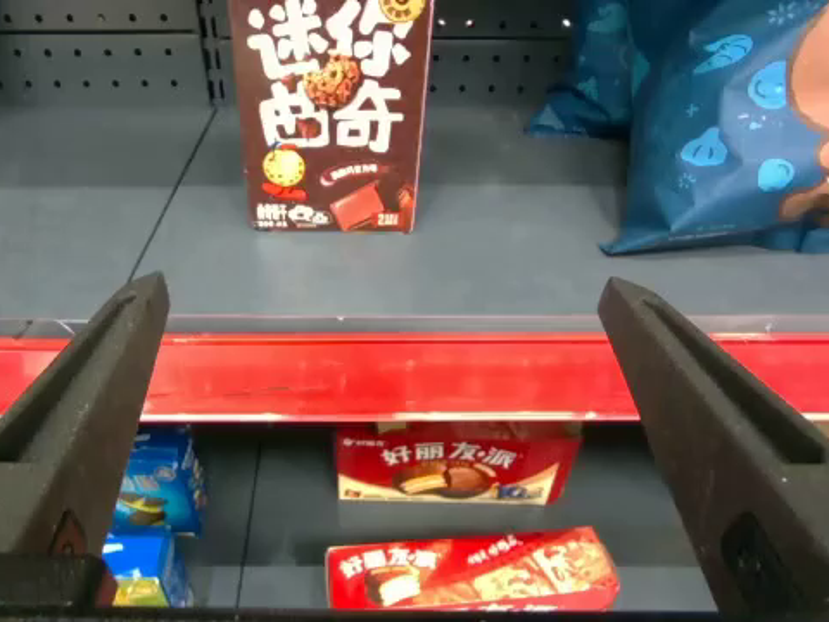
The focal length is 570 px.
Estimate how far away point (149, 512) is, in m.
0.586
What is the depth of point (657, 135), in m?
0.298
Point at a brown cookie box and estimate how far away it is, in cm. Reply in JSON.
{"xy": [329, 113], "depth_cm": 28.2}
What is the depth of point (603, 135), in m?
0.428
